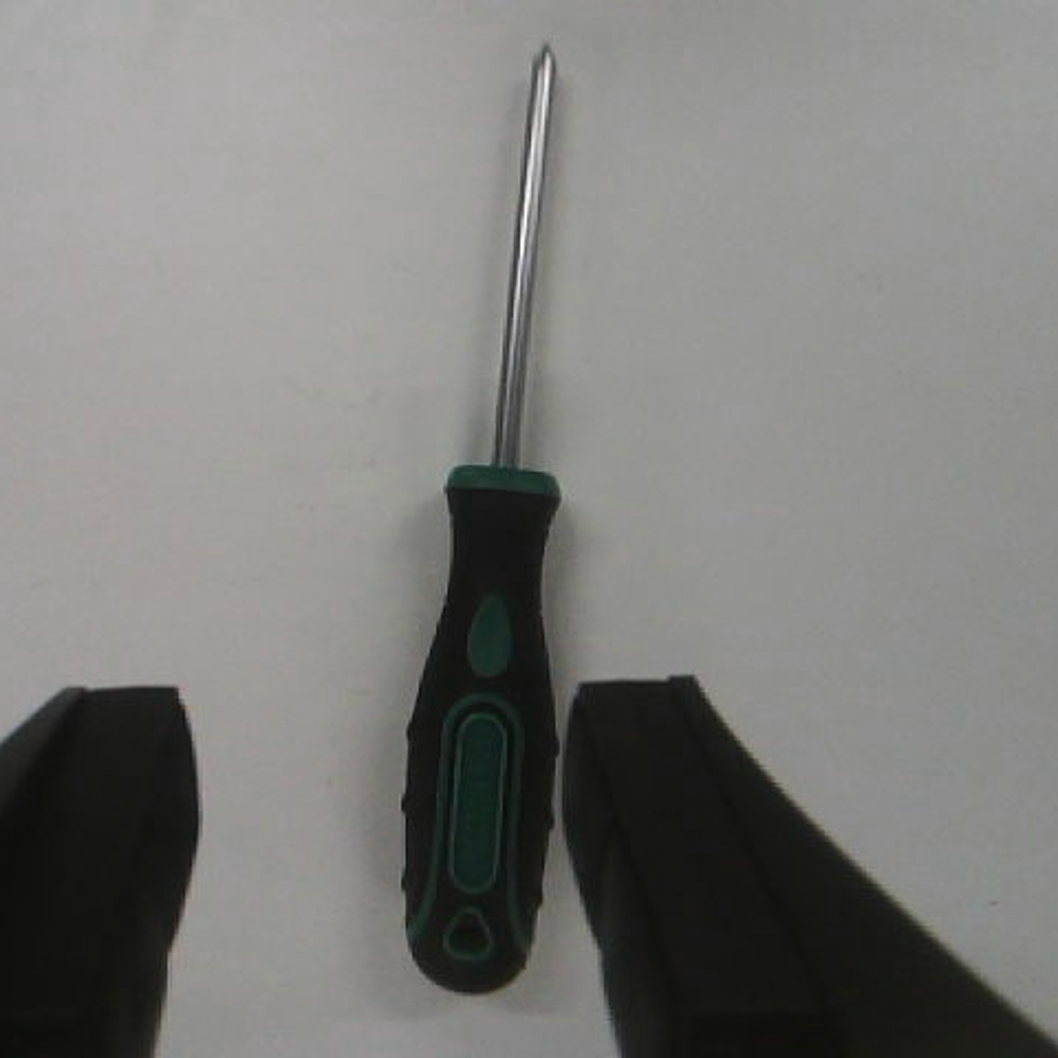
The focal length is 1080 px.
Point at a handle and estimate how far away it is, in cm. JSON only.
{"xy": [481, 732], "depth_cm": 22.4}
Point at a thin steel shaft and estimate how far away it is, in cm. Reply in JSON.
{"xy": [541, 89], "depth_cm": 26.7}
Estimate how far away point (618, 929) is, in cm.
8.8
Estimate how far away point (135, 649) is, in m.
0.267
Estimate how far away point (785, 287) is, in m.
0.255
